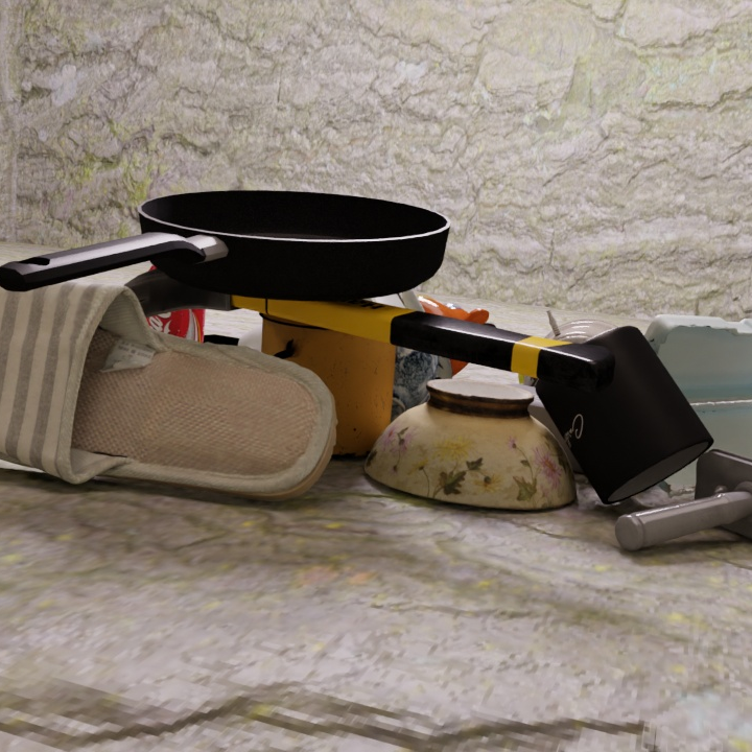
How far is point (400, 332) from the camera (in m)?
0.570
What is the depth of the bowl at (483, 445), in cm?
63.8
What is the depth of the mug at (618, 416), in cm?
62.8
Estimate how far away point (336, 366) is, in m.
0.633
